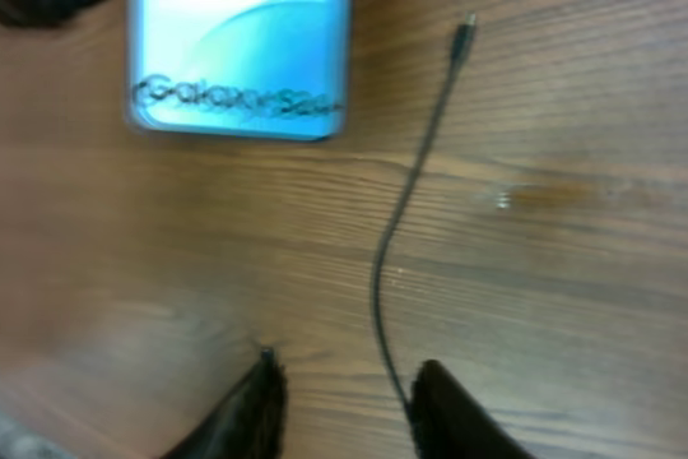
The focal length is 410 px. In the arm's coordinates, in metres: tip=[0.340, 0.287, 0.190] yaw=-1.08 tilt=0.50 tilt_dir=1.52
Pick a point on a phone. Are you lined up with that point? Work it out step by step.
Phone: pixel (237, 69)
Spot straight below the gripper: (488, 233)
Error right in the image: about -0.075 m
Error up in the image: about 0.082 m
Image right, in the arm's axes = (cos(yaw), sin(yaw)) = (cos(-1.08), sin(-1.08)) = (0.471, -0.882)
Image up, in the arm's axes = (-sin(yaw), cos(yaw)) = (0.882, 0.471)
Move = error right * image right + error up * image up = -0.075 * (0.471, -0.882) + 0.082 * (0.882, 0.471) = (0.037, 0.105) m
Goal = tip + move = (0.340, 0.287) + (0.037, 0.105) = (0.377, 0.392) m
Length of the move = sqrt(0.037^2 + 0.105^2) = 0.111 m
Lined up (within 0.02 m)? 0.111 >= 0.02, so no
